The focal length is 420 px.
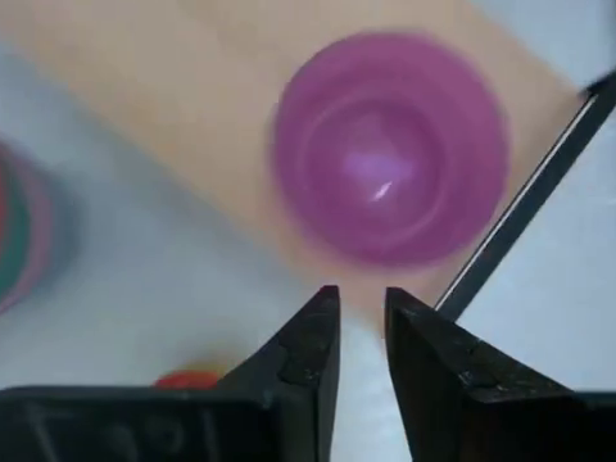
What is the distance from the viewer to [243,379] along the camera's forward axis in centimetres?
6.1

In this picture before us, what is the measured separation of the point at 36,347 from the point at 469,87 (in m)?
0.42

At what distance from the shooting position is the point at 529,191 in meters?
0.26

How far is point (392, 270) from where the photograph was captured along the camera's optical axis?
248mm

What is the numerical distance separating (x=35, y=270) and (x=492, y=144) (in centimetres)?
33.4

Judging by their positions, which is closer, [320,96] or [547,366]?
[320,96]

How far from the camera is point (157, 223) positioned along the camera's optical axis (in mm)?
389

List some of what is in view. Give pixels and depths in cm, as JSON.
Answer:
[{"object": "purple bowl", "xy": [390, 148], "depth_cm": 25.5}]

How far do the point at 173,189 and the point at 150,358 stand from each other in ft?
0.52

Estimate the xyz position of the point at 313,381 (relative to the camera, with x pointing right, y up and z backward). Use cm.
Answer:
(0.1, -2.2, -6.1)

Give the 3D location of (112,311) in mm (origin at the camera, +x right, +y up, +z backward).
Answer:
(-179, -73, -385)

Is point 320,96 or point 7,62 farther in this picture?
point 7,62

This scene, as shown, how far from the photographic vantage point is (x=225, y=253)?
15.35 inches

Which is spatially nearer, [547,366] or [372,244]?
[372,244]

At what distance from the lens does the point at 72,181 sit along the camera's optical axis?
38.7 cm

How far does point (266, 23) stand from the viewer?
250 millimetres

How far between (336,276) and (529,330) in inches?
10.05

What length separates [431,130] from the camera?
0.829 ft
